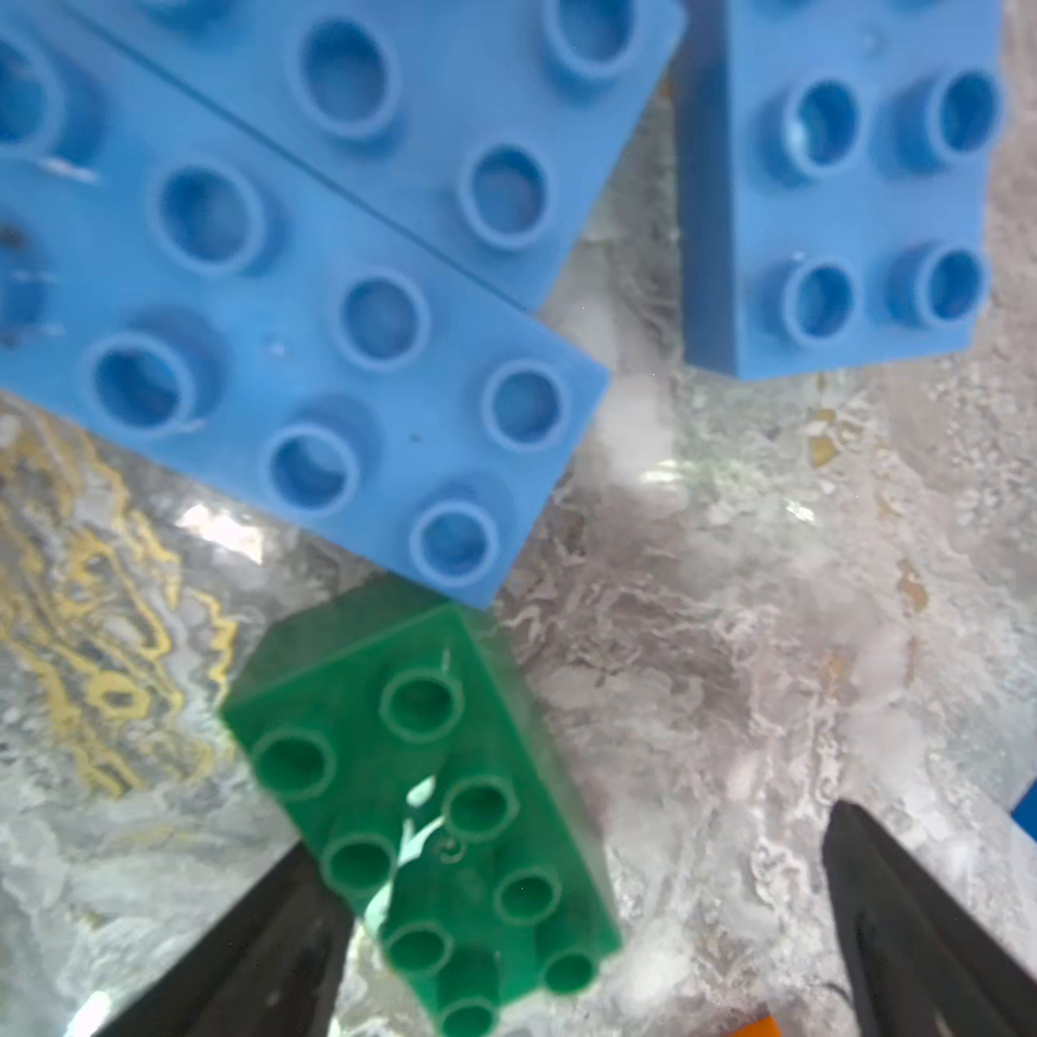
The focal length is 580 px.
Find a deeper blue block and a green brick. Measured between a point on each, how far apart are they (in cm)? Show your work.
Deeper blue block: at (106, 257), depth ≈ 5.4 cm
Green brick: at (510, 866), depth ≈ 7.6 cm
Difference in the image plane ≈ 7.4 cm
Depth difference = 7.6 − 5.4 = 2.2 cm
Total distance = √(difference in the image plane² + depth difference²) = √(7.4² + 2.2²) = 7.7 cm
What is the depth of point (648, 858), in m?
0.114
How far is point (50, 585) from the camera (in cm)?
8.0
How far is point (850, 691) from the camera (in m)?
0.111
